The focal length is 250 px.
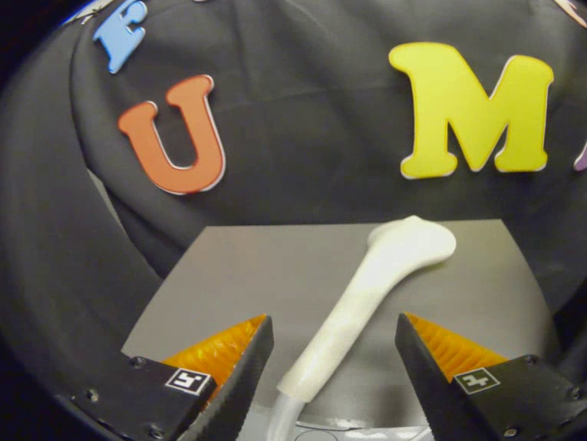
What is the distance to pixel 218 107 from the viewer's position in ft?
1.397

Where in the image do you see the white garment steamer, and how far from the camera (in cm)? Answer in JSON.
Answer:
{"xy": [370, 300], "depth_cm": 17.3}

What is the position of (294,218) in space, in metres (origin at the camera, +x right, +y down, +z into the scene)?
(0.001, -0.005, 0.554)

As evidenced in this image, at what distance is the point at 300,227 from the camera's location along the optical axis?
327mm

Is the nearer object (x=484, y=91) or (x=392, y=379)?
(x=392, y=379)

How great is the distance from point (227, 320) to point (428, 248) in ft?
0.693

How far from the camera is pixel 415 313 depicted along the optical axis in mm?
182

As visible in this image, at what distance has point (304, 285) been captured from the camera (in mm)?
244

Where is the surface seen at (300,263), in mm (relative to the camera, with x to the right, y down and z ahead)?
(7, 54, 272)

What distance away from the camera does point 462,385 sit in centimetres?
5.1

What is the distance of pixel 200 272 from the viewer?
0.297 metres

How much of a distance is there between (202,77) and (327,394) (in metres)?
0.572

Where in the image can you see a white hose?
(281, 438)

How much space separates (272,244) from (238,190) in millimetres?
277

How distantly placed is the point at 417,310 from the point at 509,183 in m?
0.417

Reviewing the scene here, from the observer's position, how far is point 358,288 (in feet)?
0.594

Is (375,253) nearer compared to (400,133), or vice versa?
(375,253)

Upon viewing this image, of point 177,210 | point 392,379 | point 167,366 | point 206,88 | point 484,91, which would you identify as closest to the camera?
point 167,366

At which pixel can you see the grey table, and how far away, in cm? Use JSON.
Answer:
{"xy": [239, 273], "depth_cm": 28.1}

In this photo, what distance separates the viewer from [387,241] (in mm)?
206
